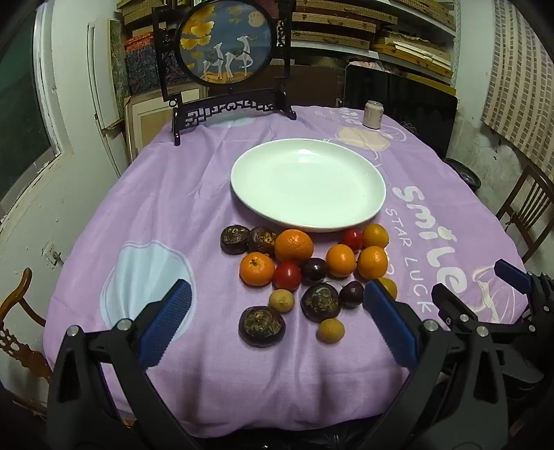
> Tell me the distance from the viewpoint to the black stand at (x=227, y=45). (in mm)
It's roughly 437 mm from the lens.
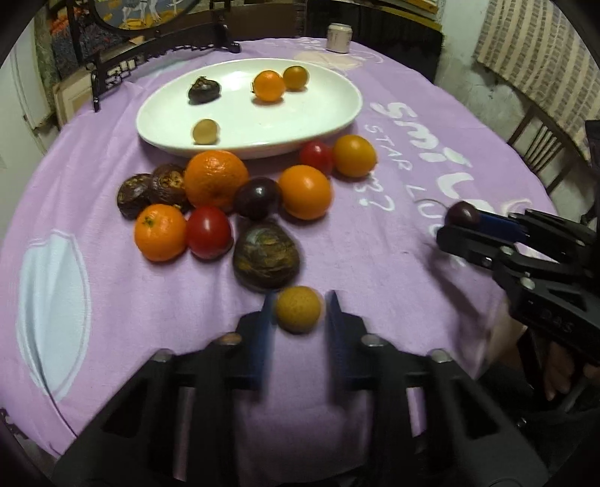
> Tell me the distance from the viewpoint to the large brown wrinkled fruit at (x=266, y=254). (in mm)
It's roughly 120 mm from the lens.
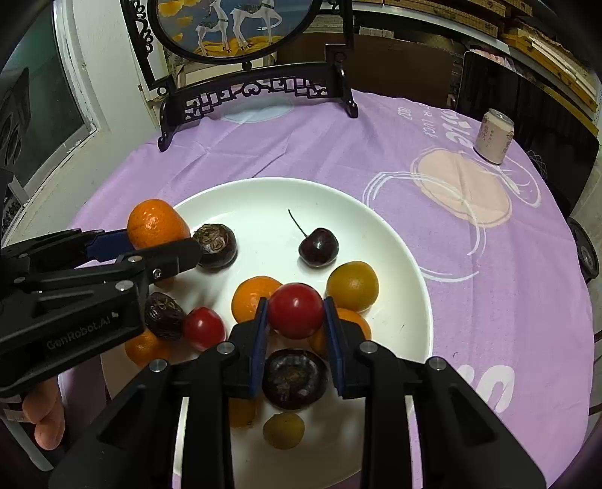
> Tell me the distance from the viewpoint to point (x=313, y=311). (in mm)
It's roughly 100 mm from the lens.
